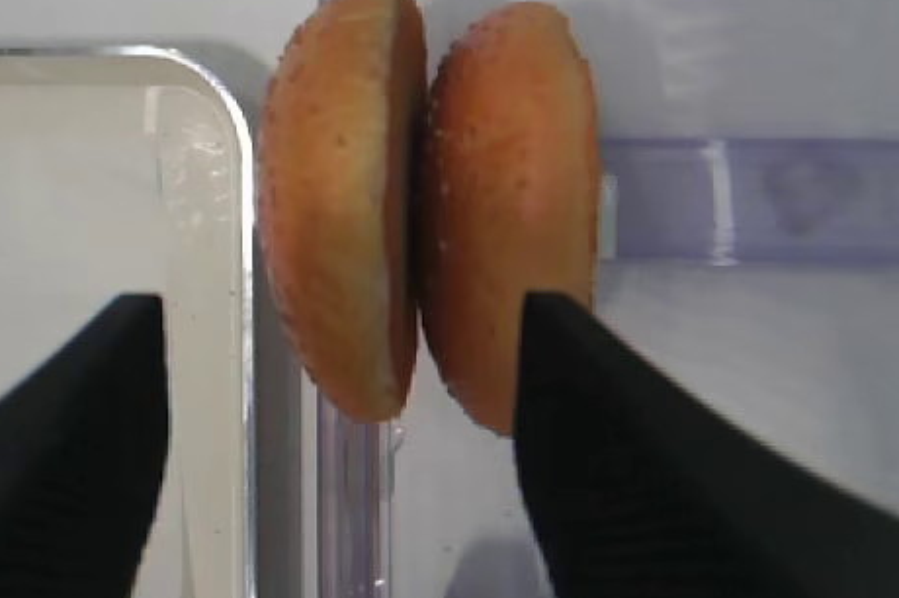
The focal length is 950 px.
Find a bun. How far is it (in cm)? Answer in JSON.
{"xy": [341, 126], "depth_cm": 16.7}
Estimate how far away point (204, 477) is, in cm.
28.8
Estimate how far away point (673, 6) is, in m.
0.25
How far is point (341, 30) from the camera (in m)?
0.18
